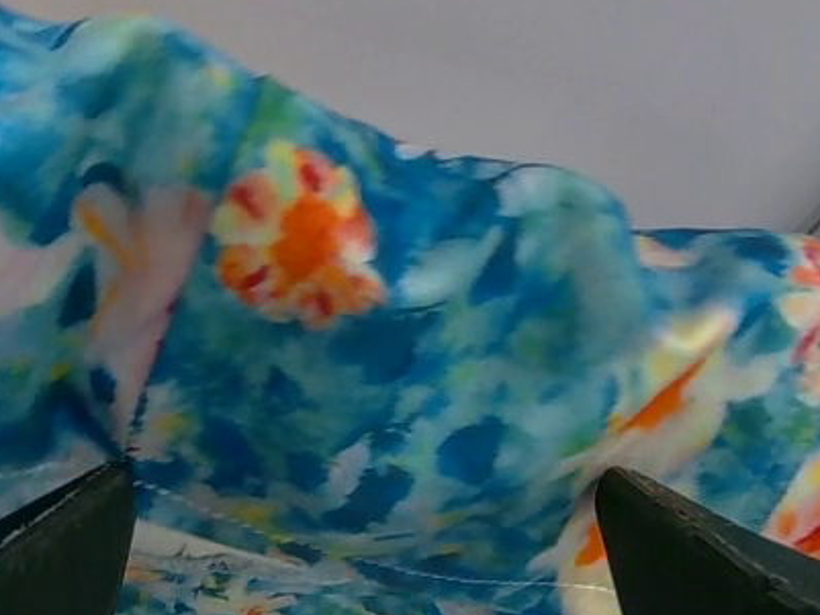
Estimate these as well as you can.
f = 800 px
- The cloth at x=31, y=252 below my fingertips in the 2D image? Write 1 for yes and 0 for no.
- 0
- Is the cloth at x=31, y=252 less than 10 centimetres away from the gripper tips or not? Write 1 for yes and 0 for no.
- 1
